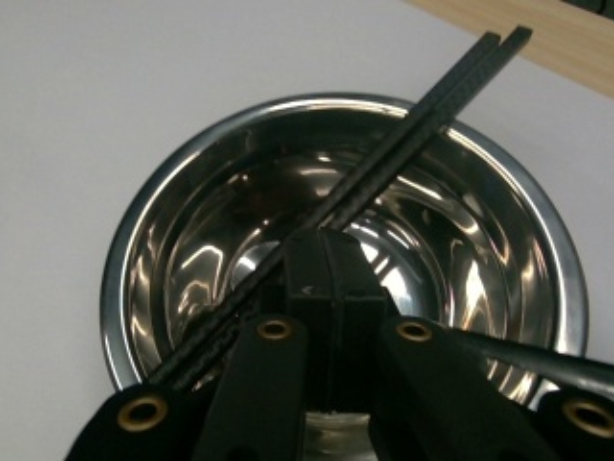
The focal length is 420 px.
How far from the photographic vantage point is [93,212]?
0.199 meters

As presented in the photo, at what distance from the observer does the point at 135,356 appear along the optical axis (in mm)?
112

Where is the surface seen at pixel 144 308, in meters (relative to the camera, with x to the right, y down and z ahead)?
(-0.050, 0.024, 0.125)

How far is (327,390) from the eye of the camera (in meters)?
0.079

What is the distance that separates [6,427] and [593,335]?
0.733 feet

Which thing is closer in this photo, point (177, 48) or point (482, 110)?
point (482, 110)

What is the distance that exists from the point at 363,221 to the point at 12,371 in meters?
0.155

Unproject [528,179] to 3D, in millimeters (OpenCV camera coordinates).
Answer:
(70, -16, 136)

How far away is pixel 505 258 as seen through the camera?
5.36 inches

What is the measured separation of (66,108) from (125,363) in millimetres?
193

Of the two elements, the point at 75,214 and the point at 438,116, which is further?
the point at 75,214

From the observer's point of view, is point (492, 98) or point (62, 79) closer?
point (492, 98)

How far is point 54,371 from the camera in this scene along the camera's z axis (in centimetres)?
15.9

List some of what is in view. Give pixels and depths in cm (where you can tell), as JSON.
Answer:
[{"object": "grey rod", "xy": [580, 375]}, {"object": "steel bowl", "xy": [160, 239], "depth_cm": 13.9}]

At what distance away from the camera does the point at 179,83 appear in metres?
0.245

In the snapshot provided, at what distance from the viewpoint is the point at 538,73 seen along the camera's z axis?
0.236m

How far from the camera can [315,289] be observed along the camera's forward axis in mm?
78

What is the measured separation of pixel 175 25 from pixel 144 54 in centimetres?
3.3
